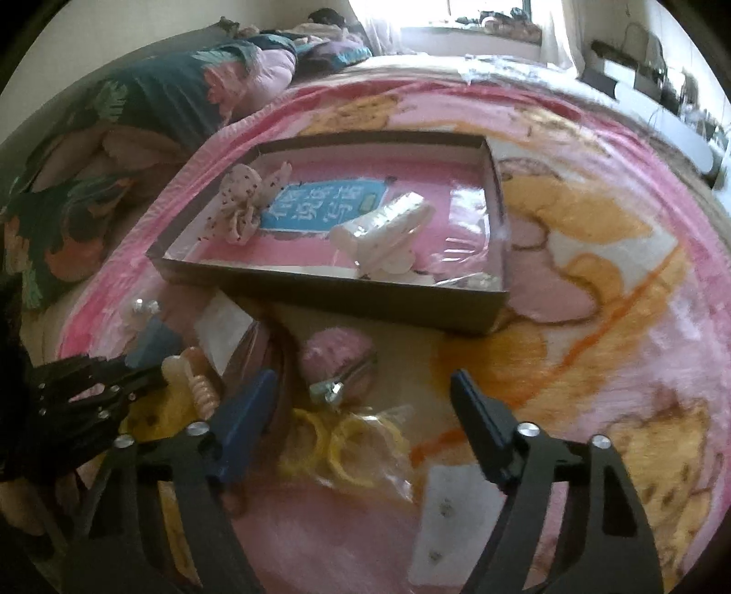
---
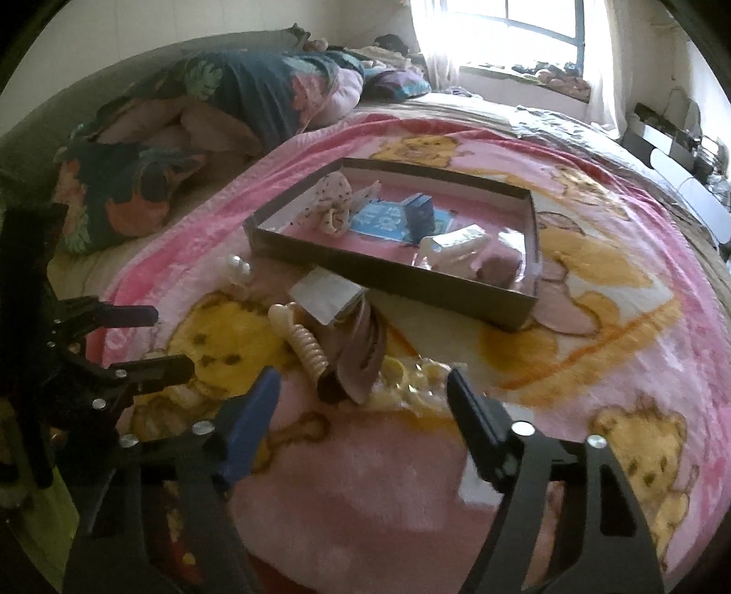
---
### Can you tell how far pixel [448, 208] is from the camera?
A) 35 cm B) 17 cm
A

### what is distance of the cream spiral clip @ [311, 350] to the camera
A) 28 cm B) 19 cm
B

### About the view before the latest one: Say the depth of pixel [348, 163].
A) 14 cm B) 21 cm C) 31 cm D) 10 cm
C

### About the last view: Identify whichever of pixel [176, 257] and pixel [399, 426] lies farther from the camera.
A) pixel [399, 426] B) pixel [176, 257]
B

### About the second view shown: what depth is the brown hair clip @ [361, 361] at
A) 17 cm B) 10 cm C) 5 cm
A

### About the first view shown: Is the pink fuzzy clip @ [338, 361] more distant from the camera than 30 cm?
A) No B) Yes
A

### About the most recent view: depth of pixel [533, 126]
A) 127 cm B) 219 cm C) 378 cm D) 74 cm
D

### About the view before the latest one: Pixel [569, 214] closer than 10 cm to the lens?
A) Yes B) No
B

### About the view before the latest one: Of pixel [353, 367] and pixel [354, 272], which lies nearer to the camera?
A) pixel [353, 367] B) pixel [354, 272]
A

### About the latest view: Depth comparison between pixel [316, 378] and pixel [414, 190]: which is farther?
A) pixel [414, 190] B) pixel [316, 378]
A

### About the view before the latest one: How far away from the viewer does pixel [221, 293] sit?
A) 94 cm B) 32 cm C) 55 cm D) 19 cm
D

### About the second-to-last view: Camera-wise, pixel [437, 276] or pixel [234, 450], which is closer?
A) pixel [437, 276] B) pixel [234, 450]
B

